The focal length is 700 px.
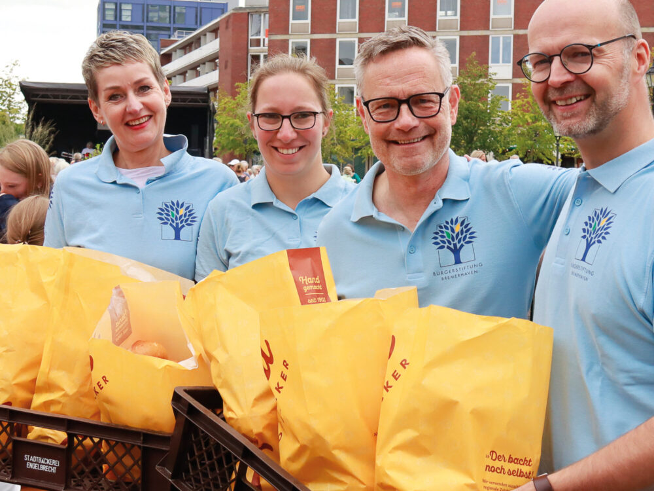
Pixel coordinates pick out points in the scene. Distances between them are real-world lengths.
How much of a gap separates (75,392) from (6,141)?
25050 millimetres

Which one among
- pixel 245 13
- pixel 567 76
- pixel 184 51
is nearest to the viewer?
pixel 567 76

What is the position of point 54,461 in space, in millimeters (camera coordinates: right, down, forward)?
(-706, 560, 1819)

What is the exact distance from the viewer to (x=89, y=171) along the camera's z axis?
3.00 meters

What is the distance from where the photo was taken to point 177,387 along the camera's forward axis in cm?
163

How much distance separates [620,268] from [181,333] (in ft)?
3.76

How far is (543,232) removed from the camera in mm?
2178

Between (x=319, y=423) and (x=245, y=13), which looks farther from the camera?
(x=245, y=13)

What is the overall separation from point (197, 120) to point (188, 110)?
0.95 ft

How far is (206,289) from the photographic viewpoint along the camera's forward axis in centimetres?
175

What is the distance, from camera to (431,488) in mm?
1343

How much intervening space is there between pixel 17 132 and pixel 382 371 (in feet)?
91.1

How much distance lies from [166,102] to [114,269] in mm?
1185

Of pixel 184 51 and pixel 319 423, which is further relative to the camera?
pixel 184 51

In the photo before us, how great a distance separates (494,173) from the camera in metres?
2.26

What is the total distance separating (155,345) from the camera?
1907mm

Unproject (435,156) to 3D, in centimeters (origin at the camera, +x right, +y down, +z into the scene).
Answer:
(34, -28, 221)

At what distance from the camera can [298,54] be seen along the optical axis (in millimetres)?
3167

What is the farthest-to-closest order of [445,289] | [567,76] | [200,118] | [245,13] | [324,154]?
[245,13] > [324,154] > [200,118] > [445,289] > [567,76]

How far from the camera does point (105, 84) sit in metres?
2.77

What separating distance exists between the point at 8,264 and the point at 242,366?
0.88 m

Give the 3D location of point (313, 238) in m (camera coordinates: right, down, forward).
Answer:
(-0.05, -0.03, 2.78)
